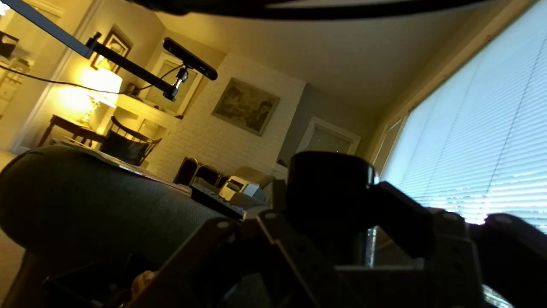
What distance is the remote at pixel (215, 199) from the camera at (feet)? 2
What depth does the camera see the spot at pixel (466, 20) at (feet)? 8
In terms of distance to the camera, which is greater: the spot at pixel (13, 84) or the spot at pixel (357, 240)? spot at pixel (13, 84)
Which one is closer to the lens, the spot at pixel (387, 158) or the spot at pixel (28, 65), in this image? spot at pixel (387, 158)
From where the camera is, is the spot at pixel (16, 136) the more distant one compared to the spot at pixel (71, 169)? Yes
